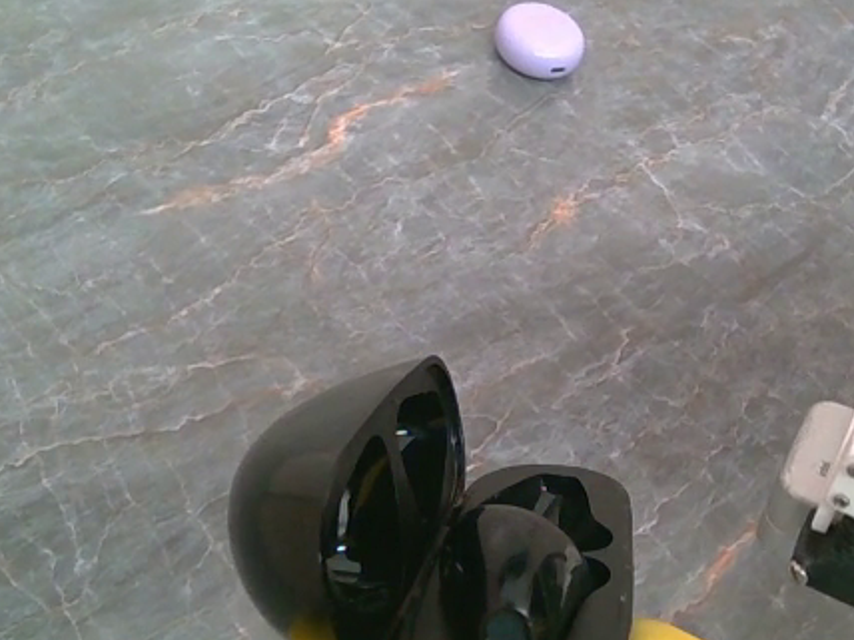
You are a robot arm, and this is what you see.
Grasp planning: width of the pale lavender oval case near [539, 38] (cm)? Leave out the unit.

5

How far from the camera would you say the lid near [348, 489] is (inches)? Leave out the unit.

3

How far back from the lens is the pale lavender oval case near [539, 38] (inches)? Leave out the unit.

16

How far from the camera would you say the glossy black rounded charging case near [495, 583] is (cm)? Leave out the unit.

7

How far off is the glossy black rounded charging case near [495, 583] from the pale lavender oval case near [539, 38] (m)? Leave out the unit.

0.40

